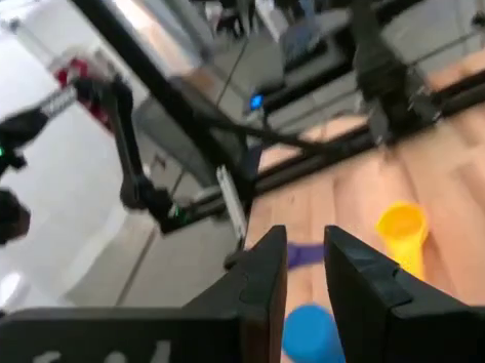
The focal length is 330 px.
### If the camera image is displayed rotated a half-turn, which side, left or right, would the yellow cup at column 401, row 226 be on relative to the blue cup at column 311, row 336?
left

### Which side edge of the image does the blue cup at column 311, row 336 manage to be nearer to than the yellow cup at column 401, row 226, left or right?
left

